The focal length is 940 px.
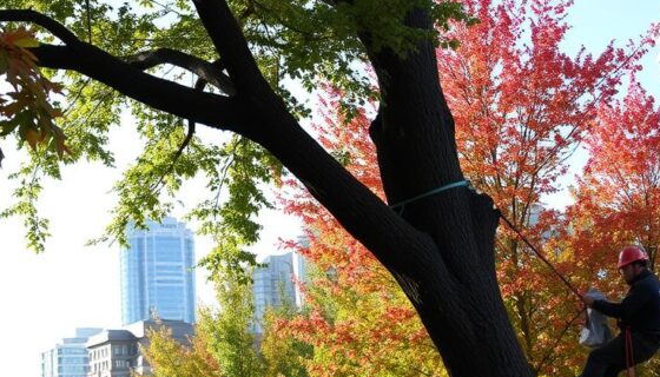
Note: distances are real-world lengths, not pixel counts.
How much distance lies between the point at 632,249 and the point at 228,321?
57.1 feet

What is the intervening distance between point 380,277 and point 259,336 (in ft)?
53.3

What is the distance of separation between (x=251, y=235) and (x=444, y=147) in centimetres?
275

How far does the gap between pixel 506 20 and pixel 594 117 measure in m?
1.73

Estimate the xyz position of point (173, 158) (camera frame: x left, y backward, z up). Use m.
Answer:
(1.38, -8.26, 0.27)

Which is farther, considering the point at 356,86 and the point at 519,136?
the point at 519,136

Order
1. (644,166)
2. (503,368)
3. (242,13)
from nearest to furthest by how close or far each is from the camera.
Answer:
(503,368)
(242,13)
(644,166)

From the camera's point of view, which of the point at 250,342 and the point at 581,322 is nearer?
the point at 581,322

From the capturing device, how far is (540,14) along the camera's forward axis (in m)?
12.7

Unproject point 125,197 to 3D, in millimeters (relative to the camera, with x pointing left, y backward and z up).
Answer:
(1923, -8759, -84)

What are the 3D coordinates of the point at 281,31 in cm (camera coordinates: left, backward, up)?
(38, -727, 122)

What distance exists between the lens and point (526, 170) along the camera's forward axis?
12040mm

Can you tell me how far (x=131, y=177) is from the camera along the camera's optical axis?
8828mm

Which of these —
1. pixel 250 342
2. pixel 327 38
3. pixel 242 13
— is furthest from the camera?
pixel 250 342

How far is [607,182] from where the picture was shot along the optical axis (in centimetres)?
1314

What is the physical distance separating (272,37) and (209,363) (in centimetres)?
1663

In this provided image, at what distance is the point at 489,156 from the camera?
12.0m

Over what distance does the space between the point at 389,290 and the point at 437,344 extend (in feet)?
21.0

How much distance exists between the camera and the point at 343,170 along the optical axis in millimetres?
5714

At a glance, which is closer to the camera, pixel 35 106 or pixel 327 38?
pixel 35 106

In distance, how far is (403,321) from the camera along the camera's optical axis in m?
11.4

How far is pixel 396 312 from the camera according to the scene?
37.2 feet

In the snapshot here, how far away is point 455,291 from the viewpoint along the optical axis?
548cm
